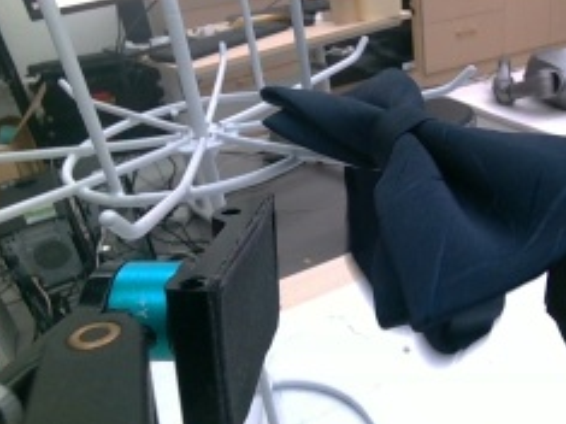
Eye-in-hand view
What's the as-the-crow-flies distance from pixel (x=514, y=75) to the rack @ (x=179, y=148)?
275 centimetres
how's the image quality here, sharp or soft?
Soft and low-res, a bit grainy
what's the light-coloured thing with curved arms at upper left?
A rack with hooked arms
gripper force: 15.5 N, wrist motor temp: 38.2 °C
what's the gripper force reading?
15.5 N
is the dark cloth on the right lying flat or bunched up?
It's bunched up, pinched in at the middle rather than lying flat.
